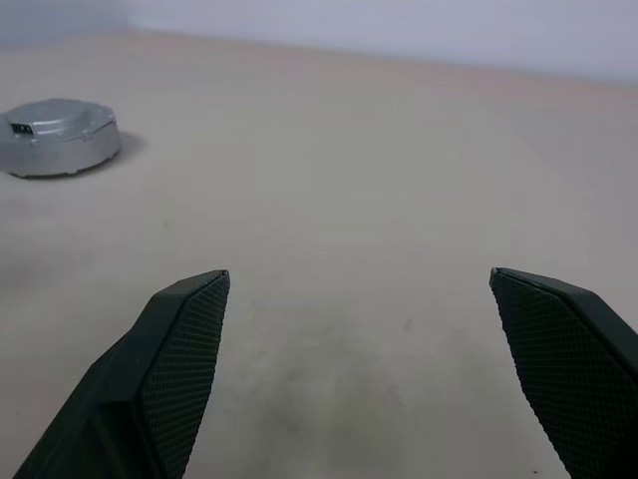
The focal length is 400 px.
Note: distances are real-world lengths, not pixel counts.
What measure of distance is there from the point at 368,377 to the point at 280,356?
35 millimetres

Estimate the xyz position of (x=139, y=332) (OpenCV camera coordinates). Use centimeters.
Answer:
(-3.0, 1.6, 6.8)

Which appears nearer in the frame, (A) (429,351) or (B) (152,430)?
(B) (152,430)

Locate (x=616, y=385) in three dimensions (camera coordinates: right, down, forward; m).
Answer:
(0.048, 0.023, 0.062)

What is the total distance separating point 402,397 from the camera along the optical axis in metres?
0.143

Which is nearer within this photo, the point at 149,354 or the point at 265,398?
the point at 149,354

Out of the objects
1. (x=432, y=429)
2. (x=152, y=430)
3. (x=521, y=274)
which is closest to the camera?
(x=152, y=430)

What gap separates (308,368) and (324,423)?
2.2cm

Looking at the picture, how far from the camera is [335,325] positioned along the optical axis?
171 millimetres

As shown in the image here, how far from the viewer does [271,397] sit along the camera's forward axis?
14.5 centimetres

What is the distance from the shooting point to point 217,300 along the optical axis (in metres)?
0.095

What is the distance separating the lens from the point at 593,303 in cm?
7.4

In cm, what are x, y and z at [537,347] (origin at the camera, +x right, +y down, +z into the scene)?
(4.7, 2.3, 8.2)

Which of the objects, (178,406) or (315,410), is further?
(315,410)

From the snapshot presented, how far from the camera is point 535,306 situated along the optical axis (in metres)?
0.083

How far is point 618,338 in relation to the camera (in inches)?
2.57

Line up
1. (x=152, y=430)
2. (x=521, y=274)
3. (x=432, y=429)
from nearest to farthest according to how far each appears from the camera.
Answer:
1. (x=152, y=430)
2. (x=521, y=274)
3. (x=432, y=429)

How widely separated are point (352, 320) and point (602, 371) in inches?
4.47

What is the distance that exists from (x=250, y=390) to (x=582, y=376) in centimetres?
11.0

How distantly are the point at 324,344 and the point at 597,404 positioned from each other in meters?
0.108

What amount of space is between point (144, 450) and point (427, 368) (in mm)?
117

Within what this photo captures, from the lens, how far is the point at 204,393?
8.3cm

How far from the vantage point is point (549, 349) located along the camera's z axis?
0.078 metres
